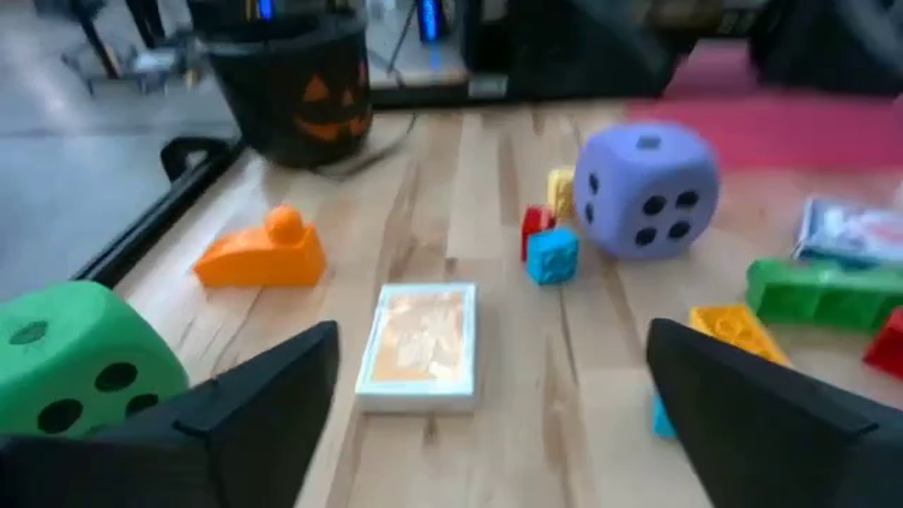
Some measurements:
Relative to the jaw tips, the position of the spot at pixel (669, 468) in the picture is lower.
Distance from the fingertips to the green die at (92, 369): 21.3 cm.
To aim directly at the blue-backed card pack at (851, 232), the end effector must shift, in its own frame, down.
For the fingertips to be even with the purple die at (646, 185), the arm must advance 20.7 cm.
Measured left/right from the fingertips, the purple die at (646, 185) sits 11.7 cm right.
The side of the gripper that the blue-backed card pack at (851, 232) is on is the right.
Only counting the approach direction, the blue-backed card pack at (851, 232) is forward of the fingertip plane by 21.3 cm.
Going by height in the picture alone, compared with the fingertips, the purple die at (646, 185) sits higher.
